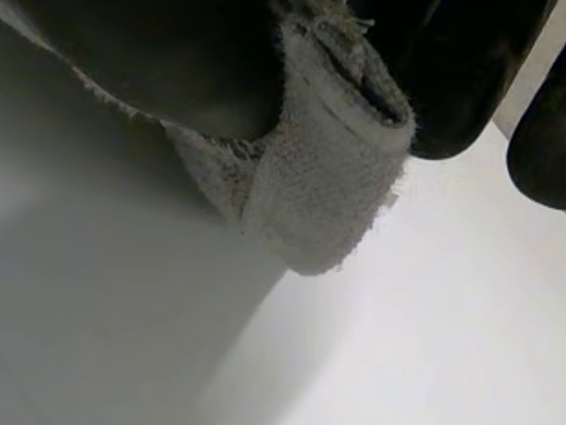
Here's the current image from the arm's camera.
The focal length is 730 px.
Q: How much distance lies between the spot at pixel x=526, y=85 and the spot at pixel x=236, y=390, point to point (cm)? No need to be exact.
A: 49 cm
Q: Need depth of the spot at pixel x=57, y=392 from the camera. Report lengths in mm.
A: 191 mm
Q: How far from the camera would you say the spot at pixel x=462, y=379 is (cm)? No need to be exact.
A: 33 cm
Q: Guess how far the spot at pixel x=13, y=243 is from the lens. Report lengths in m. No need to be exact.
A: 0.21 m
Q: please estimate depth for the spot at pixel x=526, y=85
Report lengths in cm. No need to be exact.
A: 63 cm
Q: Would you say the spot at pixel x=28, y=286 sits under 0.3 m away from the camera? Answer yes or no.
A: yes
